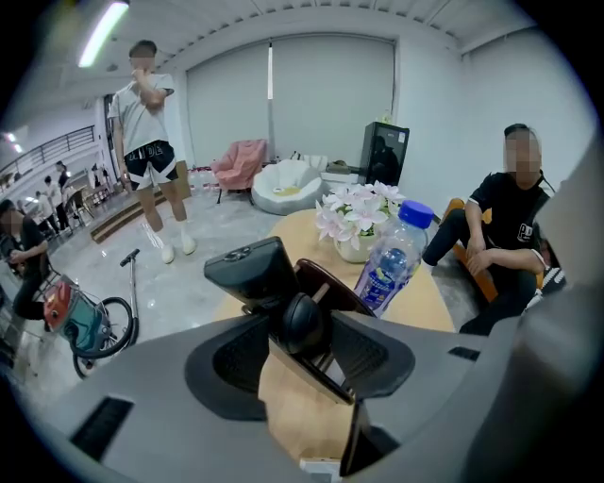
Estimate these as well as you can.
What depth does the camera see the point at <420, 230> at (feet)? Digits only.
0.4
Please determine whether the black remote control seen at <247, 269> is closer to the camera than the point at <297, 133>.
Yes.
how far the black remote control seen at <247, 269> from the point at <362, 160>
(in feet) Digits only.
6.5
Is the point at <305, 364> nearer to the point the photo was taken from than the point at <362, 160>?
Yes.
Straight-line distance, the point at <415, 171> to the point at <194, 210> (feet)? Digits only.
10.4
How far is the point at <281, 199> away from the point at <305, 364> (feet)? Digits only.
5.1
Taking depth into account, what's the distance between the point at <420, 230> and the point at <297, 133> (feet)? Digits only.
7.6
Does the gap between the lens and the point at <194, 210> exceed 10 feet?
No.
